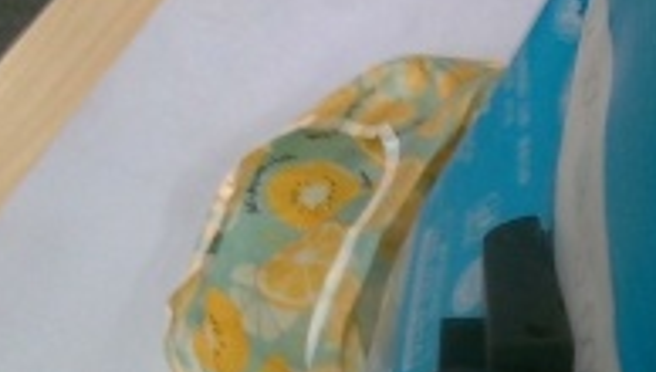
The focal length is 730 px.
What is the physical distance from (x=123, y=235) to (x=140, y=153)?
51mm

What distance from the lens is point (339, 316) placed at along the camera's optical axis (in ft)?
1.018

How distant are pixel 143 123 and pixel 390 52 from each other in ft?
0.528

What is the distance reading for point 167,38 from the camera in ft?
1.632

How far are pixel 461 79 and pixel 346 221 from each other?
11.4cm

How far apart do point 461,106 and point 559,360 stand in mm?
308

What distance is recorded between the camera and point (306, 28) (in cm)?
50.1

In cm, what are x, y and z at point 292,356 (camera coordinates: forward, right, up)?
(31.8, -1.4, -7.3)

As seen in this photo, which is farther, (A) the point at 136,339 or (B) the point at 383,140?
(A) the point at 136,339

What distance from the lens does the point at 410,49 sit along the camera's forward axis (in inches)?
19.50

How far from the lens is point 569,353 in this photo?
0.254 feet

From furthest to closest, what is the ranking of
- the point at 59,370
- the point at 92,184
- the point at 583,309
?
the point at 92,184 → the point at 59,370 → the point at 583,309

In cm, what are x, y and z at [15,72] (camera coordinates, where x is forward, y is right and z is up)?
(50.1, -18.9, 6.9)

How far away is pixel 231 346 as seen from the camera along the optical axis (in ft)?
1.133

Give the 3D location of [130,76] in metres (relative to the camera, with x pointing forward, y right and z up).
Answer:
(0.486, -0.118, 0.067)

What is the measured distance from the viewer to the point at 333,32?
1.641 feet

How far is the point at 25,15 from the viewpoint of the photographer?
1.252m

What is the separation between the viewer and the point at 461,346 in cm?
9.0

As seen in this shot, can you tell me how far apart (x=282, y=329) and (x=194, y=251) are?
0.422 ft

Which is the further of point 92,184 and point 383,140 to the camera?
point 92,184

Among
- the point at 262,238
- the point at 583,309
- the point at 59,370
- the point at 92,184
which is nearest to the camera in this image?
the point at 583,309

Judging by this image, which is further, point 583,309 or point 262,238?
point 262,238

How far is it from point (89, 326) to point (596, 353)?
38.5cm
